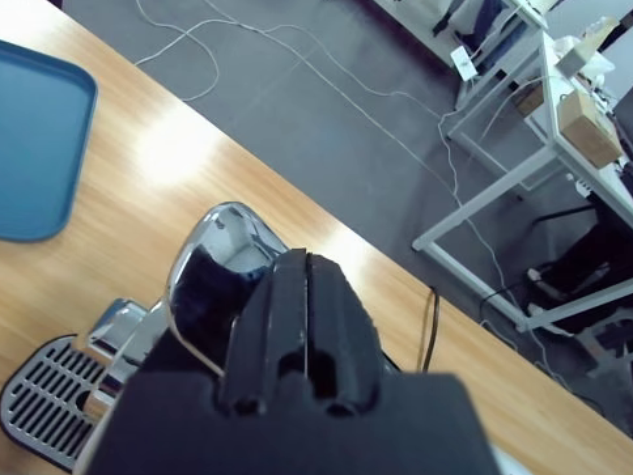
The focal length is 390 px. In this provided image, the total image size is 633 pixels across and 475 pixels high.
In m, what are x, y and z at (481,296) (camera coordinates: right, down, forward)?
(0.814, 0.293, 1.948)

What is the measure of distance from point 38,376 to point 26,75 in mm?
321

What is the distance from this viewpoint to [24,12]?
447 mm

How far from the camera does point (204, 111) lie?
65.64 inches

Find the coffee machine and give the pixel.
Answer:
[195,297]

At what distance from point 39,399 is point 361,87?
2.516 meters

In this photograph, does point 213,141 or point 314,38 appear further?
point 314,38

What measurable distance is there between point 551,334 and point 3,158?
8.053 ft

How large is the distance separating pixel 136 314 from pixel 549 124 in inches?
65.02

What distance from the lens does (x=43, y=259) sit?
1.029 ft

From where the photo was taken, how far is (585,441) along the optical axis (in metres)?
0.574

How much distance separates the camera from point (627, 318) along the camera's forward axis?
196.1 centimetres

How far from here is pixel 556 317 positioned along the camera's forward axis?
6.185ft

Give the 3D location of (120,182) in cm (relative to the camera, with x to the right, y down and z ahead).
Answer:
(-20.0, -5.6, 39.4)

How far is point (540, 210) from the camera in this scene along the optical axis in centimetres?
294.6

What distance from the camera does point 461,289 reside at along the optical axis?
1935 millimetres

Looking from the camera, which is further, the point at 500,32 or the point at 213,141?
the point at 500,32

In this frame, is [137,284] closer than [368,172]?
Yes
